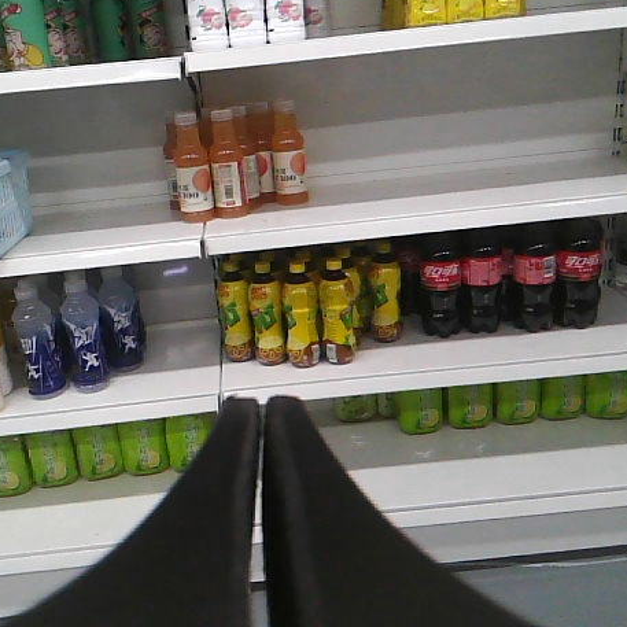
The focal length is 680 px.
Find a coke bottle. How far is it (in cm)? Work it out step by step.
Location: (579, 257)
Edges: (557, 272), (598, 274)
Span in the image = √((598 − 557)² + (274 − 272)²) = 41 px
True span ≈ 7.6 cm
Distance = focal length × true span / span in the image = 680 × 7.6 / 41 = 126.0 cm
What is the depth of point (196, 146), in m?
1.231
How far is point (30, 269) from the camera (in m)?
1.018
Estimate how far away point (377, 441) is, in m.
1.485
